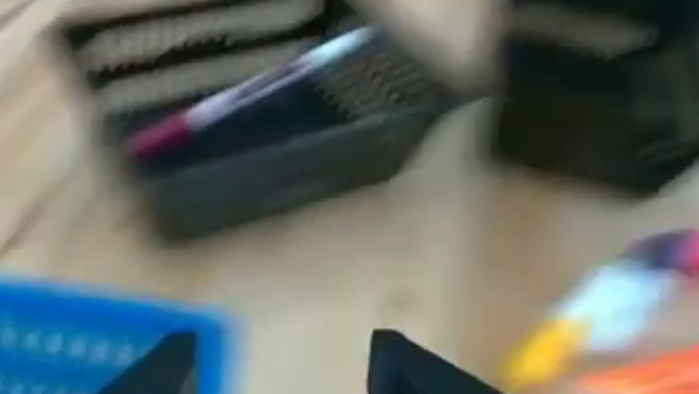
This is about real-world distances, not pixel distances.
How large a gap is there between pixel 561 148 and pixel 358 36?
0.109 m

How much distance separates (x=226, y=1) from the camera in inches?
12.93

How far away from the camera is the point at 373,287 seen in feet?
0.934

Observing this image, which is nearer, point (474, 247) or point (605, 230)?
point (474, 247)

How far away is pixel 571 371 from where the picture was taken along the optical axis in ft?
0.900

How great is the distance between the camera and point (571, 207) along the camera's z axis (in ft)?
1.136

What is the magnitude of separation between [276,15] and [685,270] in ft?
0.727

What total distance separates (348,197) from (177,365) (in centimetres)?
23.7

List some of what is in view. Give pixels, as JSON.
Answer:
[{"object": "black mesh basket", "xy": [285, 175]}]

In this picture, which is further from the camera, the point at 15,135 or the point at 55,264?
the point at 15,135

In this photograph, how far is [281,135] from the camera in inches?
13.24

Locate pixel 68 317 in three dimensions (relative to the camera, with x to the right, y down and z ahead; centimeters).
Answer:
(-8.0, 3.4, 18.3)

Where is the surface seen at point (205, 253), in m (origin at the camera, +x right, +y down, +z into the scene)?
(-0.060, 0.024, 0.279)

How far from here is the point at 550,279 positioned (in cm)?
30.8

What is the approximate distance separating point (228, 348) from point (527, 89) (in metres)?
0.200

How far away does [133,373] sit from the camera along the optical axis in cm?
8.3

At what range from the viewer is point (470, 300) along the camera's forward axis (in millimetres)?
291
